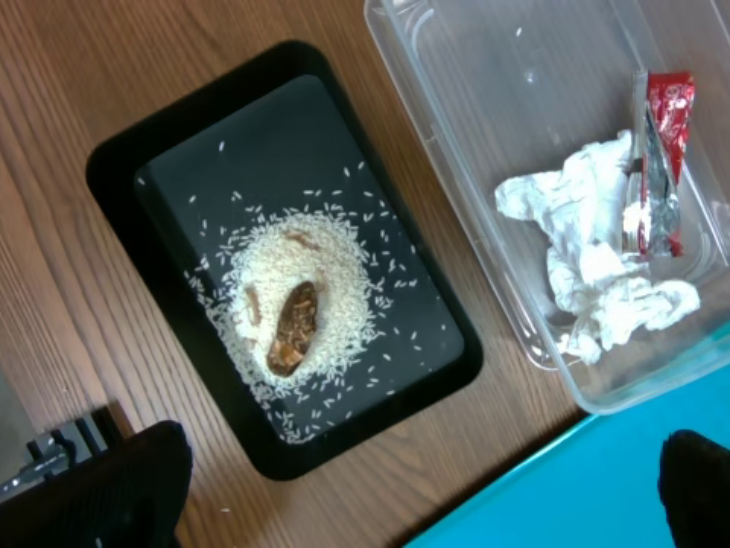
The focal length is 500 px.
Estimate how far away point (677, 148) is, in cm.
33.6
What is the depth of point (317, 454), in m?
0.386
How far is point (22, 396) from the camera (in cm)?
37.7
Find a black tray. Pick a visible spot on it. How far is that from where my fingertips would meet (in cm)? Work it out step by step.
Where the fingertips would meet: pixel (422, 450), depth ≈ 9.5 cm
Black tray: pixel (271, 111), depth ≈ 36.8 cm
Ahead = object depth - fingertip depth = 36.8 - 9.5 = 27.3 cm
Right of the fingertips ≈ -11.6 cm
Down from the fingertips ≈ -15.6 cm
Distance = √(ahead² + right² + down²) = √(27.3² + (-11.6)² + (-15.6)²) = 33.5 cm
